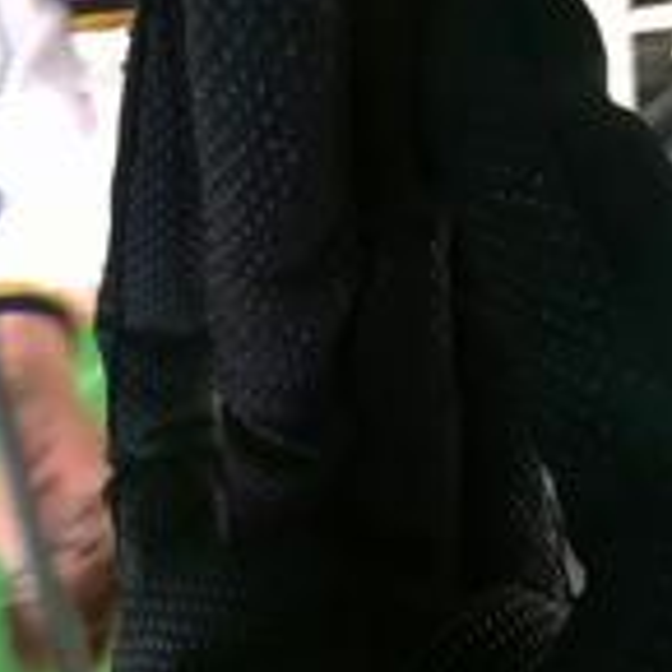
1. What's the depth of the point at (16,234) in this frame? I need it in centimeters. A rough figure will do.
67cm from the camera.
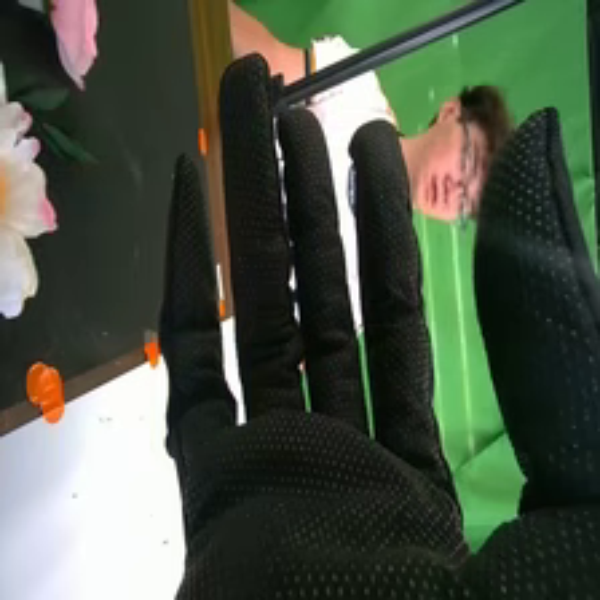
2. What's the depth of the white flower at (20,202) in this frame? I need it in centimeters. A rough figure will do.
14cm from the camera.
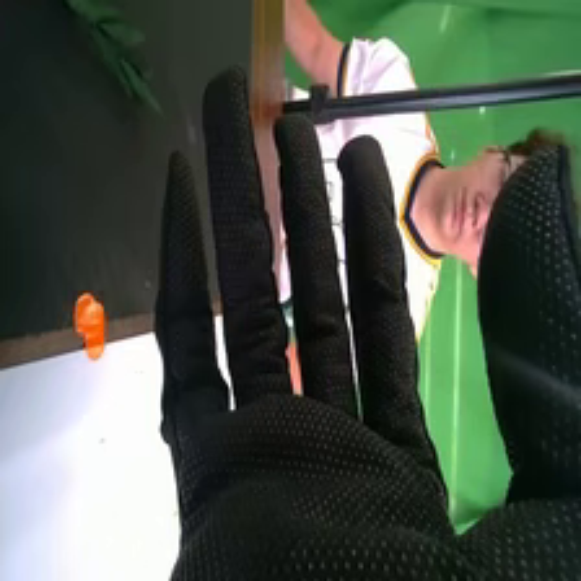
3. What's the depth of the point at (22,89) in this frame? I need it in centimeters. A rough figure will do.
12cm from the camera.
